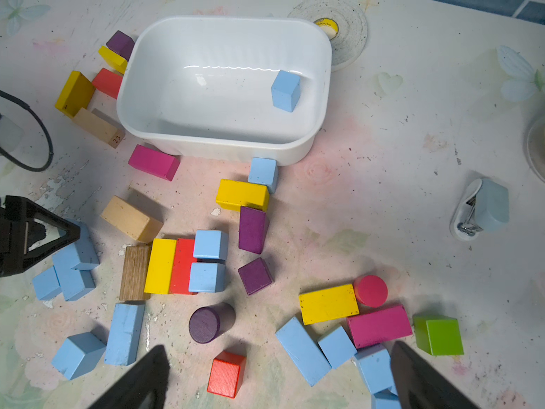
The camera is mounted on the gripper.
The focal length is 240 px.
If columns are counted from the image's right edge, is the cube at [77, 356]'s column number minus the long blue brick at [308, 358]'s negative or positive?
positive
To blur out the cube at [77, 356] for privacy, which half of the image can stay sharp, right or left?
right
